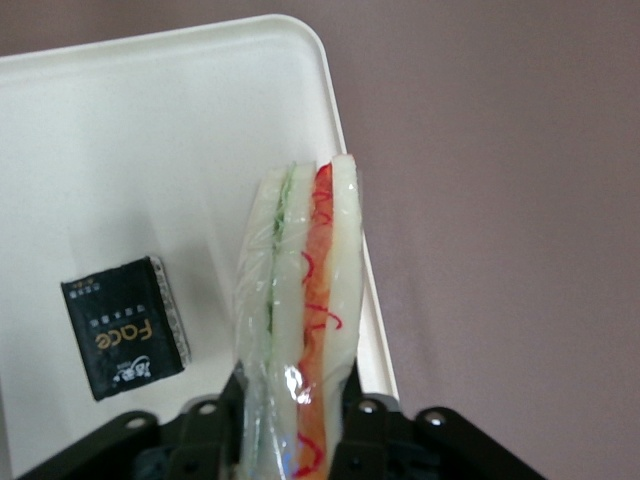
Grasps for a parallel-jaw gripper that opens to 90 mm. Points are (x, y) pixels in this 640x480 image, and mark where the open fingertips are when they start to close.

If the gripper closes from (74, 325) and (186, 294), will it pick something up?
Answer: Yes

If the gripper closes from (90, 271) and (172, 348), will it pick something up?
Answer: No

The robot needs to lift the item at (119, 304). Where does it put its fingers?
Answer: [[113, 259], [149, 392]]

